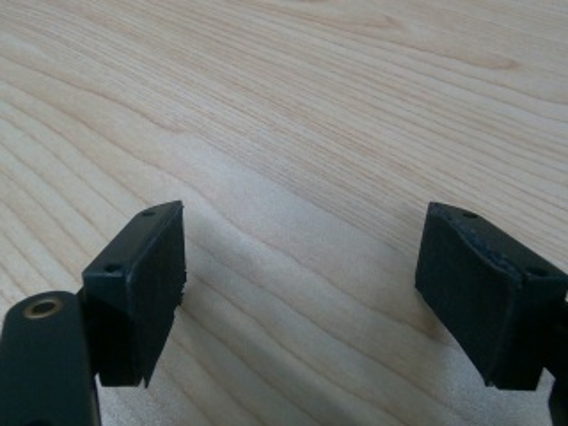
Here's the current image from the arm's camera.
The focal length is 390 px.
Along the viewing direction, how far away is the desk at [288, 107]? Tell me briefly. It's about 5.6 inches away.
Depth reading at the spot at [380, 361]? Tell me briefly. Its depth is about 3.9 inches.
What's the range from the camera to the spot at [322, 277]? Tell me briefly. That's 4.3 inches.
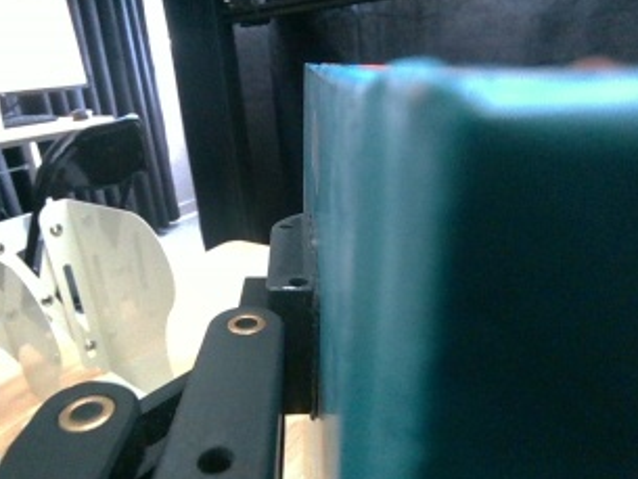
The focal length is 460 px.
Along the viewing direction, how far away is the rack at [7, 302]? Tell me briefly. It's about 12.3 inches away.
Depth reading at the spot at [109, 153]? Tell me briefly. Its depth is about 41.0 inches.
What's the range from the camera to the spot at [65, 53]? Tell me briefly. That's 66.6 inches.
